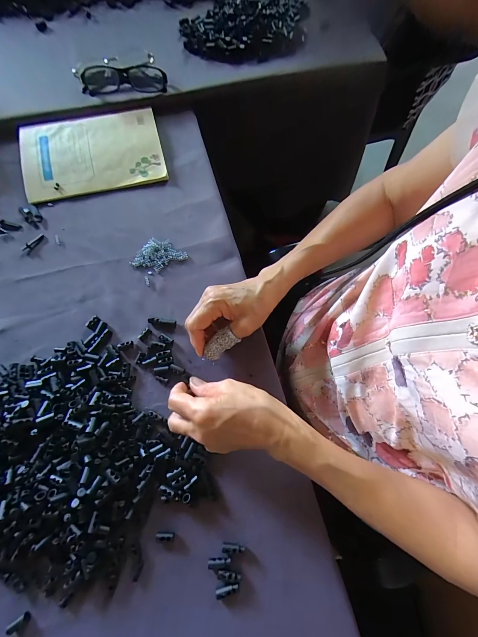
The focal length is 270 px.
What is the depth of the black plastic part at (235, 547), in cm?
28.5
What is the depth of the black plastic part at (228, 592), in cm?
27.6
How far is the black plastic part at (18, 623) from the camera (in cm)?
26.2
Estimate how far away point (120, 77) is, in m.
0.417
